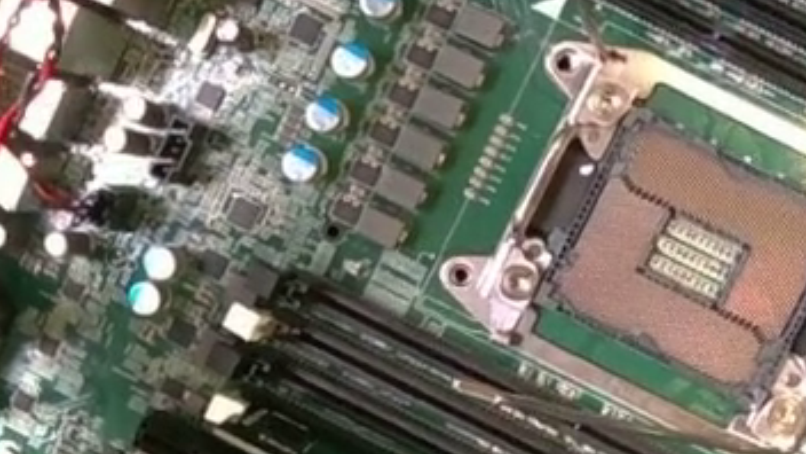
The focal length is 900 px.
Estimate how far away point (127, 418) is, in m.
0.226
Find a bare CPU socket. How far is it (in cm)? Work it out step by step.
Position in the image: (694, 253)
Opposite edges: (587, 203), (805, 311)
Span in pixels = √((805 - 587)² + (311 - 203)²) = 243 px
Actual span ≈ 5.7 cm
Distance from the camera = focal length × actual span / span in pixels = 900 × 5.7 / 243 = 21.1 cm
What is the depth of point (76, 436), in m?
0.227
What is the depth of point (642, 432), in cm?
21.6
